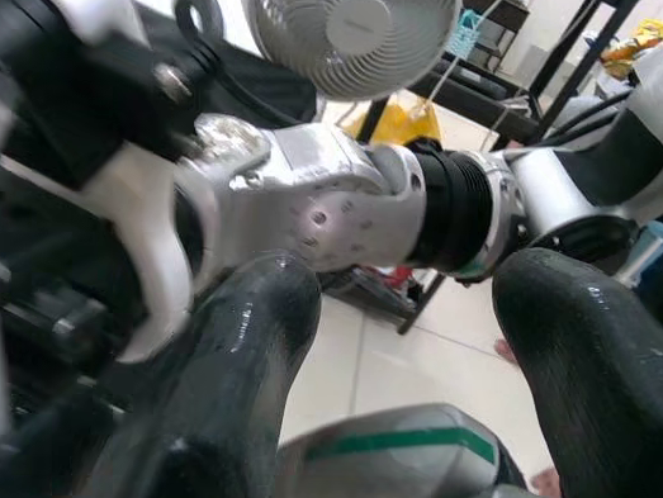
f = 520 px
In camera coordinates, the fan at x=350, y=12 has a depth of 25.3 inches.
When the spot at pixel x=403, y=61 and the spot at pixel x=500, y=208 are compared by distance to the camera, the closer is the spot at pixel x=500, y=208.
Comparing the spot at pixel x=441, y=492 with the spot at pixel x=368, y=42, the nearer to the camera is the spot at pixel x=441, y=492.
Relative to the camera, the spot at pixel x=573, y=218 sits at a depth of 9.4 inches.
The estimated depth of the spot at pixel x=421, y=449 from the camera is 14.8 inches.
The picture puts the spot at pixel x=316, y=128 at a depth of 9.0 inches.
